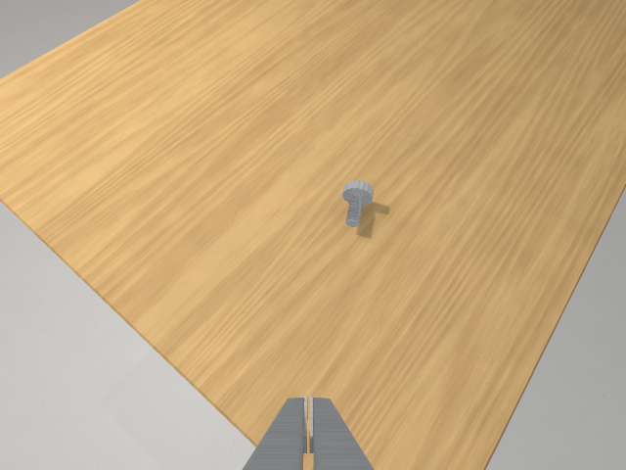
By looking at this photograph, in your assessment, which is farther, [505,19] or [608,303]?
[608,303]

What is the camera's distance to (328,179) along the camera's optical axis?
0.40 metres

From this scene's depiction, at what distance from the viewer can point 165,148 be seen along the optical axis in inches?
16.28

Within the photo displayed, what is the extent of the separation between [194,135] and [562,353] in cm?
111.0

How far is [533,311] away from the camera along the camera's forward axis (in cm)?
32.9

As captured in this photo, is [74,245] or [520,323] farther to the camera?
[74,245]

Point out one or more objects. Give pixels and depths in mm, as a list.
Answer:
- bolt (356,199): 359 mm

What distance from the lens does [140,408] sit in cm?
98.0

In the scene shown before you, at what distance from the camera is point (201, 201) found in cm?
38.1

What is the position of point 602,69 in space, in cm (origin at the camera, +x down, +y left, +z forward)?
(-20.5, -35.7, 48.2)

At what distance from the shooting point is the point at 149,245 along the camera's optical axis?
1.170 ft

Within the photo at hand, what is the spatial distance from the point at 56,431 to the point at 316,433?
3.798 feet

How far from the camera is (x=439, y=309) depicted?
329mm

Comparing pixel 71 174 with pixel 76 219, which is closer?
pixel 76 219

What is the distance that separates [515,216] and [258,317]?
0.26 m

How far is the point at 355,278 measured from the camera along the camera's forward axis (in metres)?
0.34

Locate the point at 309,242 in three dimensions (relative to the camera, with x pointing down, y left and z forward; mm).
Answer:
(7, 3, 360)

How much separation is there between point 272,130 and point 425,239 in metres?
0.20
